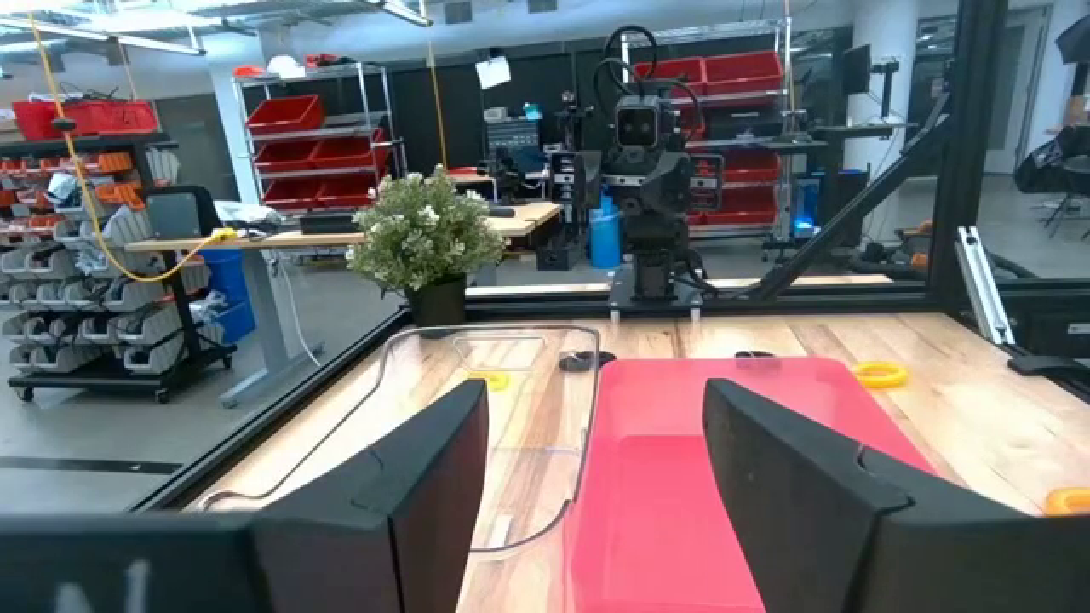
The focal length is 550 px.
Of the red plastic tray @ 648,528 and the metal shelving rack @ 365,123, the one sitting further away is the metal shelving rack.
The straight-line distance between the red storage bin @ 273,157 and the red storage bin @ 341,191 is 684 mm.
